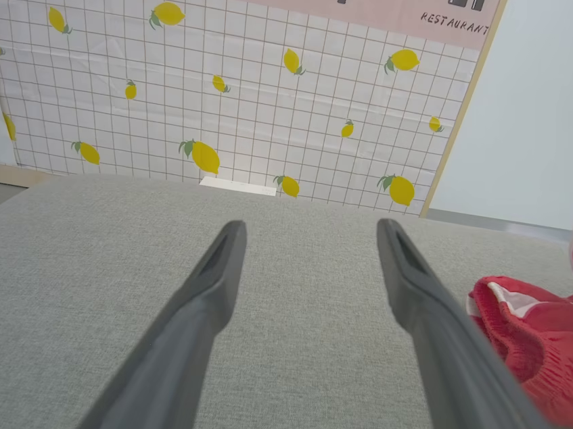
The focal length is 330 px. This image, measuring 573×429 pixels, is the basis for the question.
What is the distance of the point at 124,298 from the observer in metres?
0.269

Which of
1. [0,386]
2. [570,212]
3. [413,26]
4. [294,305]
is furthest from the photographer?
[570,212]

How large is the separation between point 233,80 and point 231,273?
0.858 metres

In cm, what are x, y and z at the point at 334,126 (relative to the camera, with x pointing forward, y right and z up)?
(90.1, 13.1, 24.4)

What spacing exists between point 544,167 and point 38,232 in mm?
1387

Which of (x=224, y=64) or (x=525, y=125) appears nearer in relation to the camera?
(x=224, y=64)

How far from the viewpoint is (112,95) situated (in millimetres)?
890

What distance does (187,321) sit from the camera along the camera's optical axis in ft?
0.242

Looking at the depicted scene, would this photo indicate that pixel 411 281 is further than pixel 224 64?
No

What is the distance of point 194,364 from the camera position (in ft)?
0.234

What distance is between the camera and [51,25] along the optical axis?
2.650ft

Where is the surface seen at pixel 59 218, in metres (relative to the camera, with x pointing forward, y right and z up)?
(0.361, -0.246, -0.004)

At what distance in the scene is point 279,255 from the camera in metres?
0.341

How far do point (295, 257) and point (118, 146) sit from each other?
0.834 meters

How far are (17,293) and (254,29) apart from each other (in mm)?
754

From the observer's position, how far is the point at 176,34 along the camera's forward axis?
2.650 feet

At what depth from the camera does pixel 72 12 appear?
792mm

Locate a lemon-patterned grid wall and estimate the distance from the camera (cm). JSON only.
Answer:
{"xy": [245, 97], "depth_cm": 87.6}
